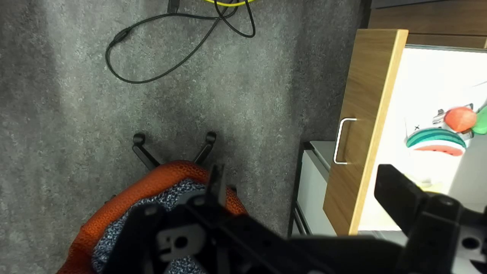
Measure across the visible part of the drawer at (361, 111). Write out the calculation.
Real span ≈ 45.2 cm
Edge pixels: (332, 227), (383, 29)
Span in the image = sqrt((383 - 332)^2 + (227 - 29)^2) = 204 px
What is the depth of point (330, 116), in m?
1.426
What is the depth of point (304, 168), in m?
1.357
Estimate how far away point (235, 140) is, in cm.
145.9
